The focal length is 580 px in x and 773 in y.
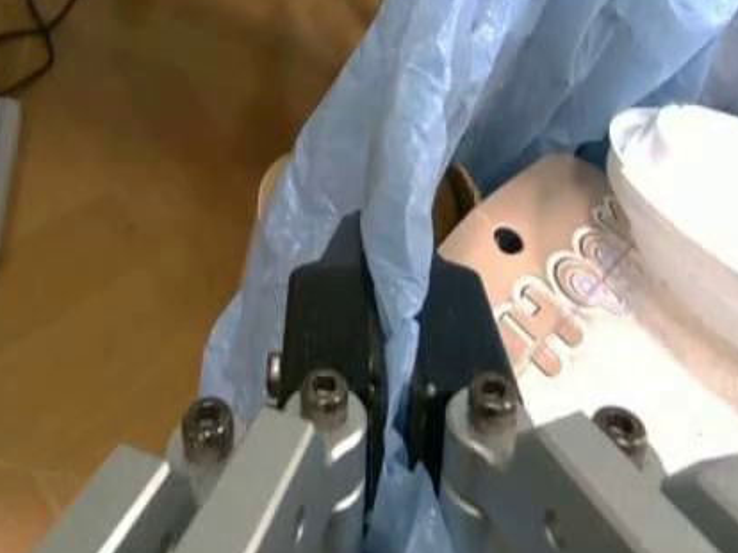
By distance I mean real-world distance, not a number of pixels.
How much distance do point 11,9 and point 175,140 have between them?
1.237ft

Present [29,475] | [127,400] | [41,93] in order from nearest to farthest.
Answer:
1. [29,475]
2. [127,400]
3. [41,93]

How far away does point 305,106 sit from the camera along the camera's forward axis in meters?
1.30

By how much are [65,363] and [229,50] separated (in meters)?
0.66

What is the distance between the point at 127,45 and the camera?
1.17 m

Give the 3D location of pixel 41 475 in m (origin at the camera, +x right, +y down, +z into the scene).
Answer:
(-0.464, 0.211, 0.790)

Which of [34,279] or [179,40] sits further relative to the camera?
[179,40]

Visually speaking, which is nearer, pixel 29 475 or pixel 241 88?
pixel 29 475

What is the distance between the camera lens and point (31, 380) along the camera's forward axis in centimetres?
83.1

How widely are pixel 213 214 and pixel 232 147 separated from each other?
0.14m

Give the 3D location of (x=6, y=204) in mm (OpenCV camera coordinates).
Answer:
(-608, -90, 919)

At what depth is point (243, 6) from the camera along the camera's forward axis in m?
1.37

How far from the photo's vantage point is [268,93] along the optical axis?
128.5cm

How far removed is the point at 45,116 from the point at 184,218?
0.29 meters

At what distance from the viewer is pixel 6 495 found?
76.0 cm

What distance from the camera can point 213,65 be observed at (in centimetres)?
124.9

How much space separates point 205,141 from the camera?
3.786 ft

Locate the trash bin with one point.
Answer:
(565, 52)
